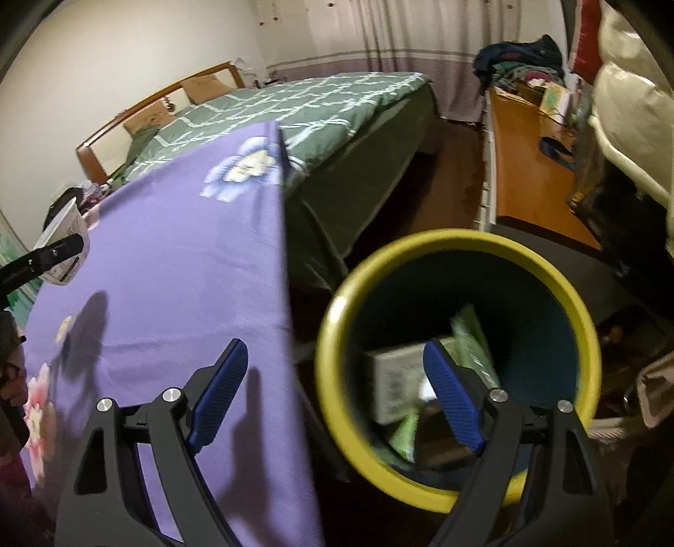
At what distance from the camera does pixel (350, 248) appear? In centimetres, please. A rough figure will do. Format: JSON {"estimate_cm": 87}
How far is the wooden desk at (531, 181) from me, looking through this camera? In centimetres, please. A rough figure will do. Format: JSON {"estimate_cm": 45}
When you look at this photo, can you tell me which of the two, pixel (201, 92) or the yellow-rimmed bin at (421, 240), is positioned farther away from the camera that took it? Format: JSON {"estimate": "pixel (201, 92)"}
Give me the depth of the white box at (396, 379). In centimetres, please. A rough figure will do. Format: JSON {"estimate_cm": 23}
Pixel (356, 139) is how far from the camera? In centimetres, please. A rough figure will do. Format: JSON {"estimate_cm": 79}
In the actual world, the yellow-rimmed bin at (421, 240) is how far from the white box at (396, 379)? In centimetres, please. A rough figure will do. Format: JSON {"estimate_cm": 13}
